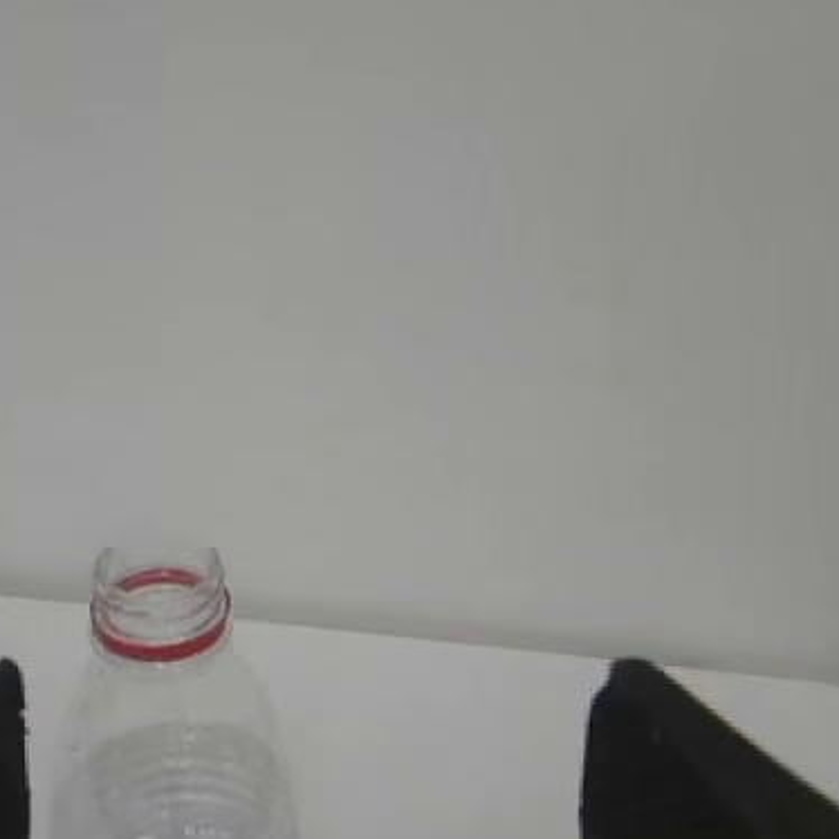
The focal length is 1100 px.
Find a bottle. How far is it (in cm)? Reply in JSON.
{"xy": [173, 808], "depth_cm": 24.4}
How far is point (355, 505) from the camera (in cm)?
52.0
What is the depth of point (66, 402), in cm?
50.8
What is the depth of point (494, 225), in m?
0.441
